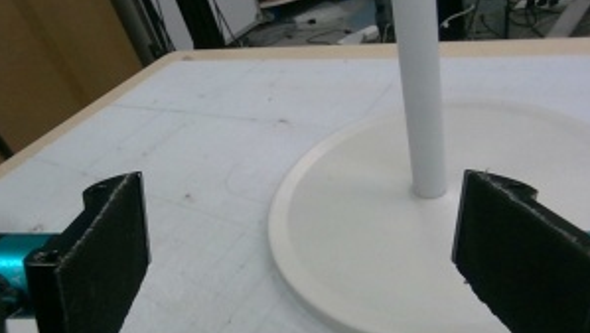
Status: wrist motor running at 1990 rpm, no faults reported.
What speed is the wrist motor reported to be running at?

The wrist motor is reported to be running at 1990 rpm.

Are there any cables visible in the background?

Yes, there are some.

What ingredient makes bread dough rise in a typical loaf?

Yeast.

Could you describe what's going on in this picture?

Two black gripper fingers reach in from the left and right over a pale, scuffed tabletop with a light tan edge. Between them is a round white base with a white pole rising out of it. Behind the table there is a cluttered area with cables, and a brown panel stands at the left.

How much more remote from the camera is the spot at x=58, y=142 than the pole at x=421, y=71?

The spot at x=58, y=142 is farther by 323mm.

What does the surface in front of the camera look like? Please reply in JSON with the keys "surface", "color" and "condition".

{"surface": "tabletop", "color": "white", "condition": "marked and scuffed"}

